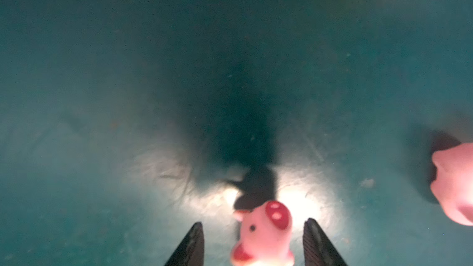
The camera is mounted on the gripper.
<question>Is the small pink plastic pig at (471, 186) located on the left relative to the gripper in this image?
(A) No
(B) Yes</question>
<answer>A</answer>
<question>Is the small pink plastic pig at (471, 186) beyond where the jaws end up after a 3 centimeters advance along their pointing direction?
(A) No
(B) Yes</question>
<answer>A</answer>
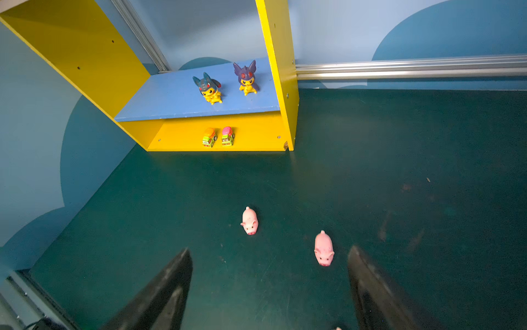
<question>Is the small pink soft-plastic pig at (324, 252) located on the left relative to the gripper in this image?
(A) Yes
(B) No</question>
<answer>B</answer>
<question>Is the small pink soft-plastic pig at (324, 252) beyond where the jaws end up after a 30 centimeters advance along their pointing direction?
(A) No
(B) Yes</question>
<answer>A</answer>
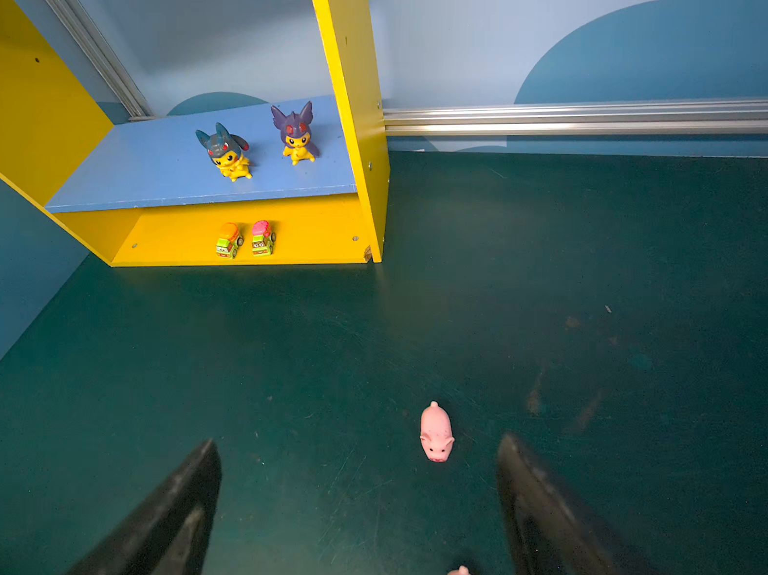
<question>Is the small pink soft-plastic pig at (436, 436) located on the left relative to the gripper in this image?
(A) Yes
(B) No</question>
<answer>B</answer>
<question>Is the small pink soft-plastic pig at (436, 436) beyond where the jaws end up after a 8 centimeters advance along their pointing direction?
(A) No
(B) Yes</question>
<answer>B</answer>
